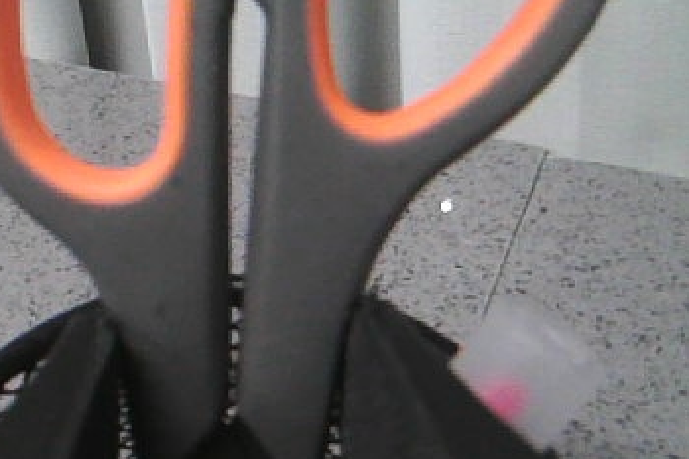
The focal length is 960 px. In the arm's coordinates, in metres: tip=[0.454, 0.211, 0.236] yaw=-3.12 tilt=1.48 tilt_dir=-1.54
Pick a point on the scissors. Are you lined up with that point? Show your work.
Scissors: at (339, 166)
Spot straight below the gripper: (241, 379)
Error right in the picture ≈ 0.013 m
Error up in the picture ≈ -0.005 m, ignoring height (the point only appears above the landing spot because of the viewpoint)
Picture right, in the arm's axes = (cos(yaw), sin(yaw)) = (cos(-3.12), sin(-3.12)) = (-1.000, -0.022)
Picture up, in the arm's axes = (-sin(yaw), cos(yaw)) = (0.022, -1.000)
Move = error right × picture right + error up × picture up = 0.013 × (-1.000, -0.022) + (-0.005) × (0.022, -1.000) = (-0.013, 0.005) m
Target = tip + move = (0.454, 0.211) + (-0.013, 0.005) = (0.441, 0.216) m
Length of the move = √((-0.013)² + 0.005²) = 0.014 m
Lined up (within 0.02 m)? 0.014 < 0.02, so yes
